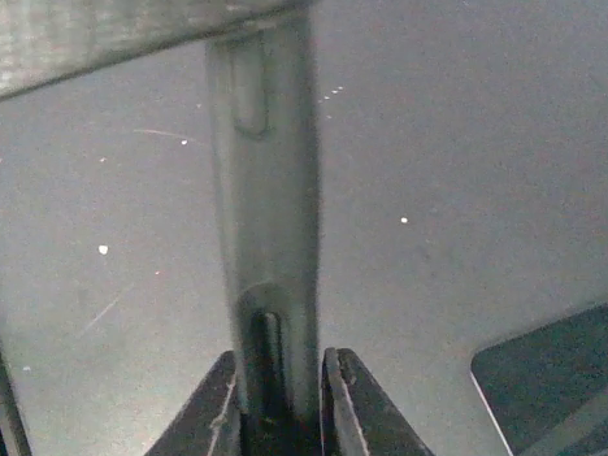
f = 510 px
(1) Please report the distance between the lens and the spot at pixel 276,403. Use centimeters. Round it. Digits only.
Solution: 7
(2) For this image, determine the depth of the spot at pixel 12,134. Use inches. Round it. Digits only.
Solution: 19
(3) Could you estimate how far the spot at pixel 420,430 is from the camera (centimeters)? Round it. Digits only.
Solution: 31
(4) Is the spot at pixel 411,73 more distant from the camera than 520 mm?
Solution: No
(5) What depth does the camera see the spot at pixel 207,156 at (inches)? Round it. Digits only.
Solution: 17
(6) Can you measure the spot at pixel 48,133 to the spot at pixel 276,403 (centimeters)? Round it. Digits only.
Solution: 49
